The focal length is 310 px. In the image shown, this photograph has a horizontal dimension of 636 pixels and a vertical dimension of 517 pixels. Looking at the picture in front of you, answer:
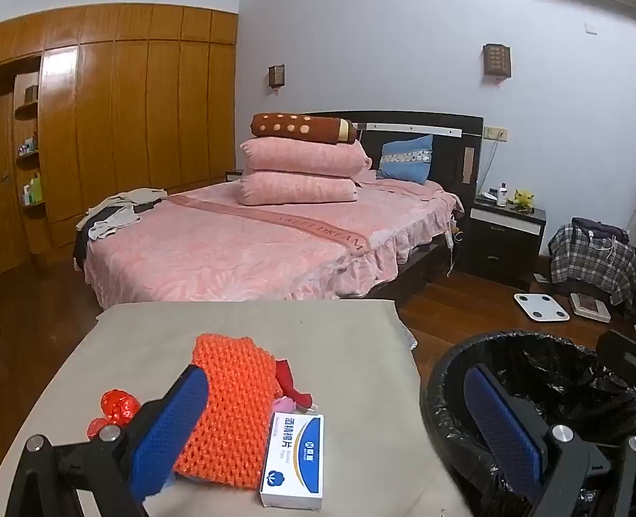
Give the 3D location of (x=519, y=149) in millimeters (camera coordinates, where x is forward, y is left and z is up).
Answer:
(1721, -1352, 777)

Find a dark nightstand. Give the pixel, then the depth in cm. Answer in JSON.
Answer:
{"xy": [505, 233], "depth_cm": 162.7}

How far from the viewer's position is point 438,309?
1485 millimetres

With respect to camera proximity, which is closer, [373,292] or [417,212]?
[373,292]

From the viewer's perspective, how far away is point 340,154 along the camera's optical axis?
149.7cm

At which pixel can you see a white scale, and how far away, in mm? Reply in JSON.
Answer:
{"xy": [541, 307], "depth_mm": 1415}

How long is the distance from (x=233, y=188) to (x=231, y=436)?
6.821ft

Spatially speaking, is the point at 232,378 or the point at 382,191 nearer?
the point at 232,378

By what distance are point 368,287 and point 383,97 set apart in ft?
6.14

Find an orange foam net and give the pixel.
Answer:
[228,406]

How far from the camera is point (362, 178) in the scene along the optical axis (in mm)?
2180

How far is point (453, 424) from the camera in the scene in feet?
0.93

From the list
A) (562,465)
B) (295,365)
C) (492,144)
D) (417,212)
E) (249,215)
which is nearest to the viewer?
(562,465)

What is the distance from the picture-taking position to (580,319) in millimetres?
1273

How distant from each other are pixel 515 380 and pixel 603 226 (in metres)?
1.76

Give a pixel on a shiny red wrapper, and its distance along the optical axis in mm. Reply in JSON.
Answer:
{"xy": [118, 406], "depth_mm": 286}

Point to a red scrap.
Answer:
(286, 378)

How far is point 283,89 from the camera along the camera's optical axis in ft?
9.58

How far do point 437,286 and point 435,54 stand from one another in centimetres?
174.3

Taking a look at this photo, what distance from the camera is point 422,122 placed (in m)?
2.09

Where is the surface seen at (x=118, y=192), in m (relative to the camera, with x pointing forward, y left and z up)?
(2.631, 2.004, 0.696)

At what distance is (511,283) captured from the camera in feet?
5.50

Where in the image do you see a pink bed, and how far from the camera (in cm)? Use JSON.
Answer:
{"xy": [259, 249], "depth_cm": 98.9}
